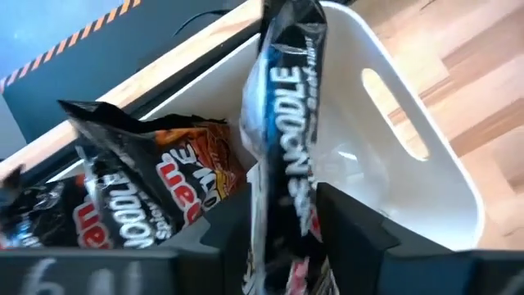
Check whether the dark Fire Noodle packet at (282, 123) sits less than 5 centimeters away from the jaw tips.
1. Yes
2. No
1.
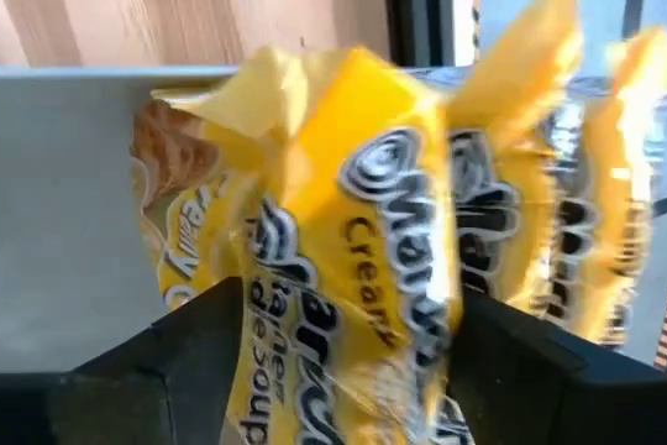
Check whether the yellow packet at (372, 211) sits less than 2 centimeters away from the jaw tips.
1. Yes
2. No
2.
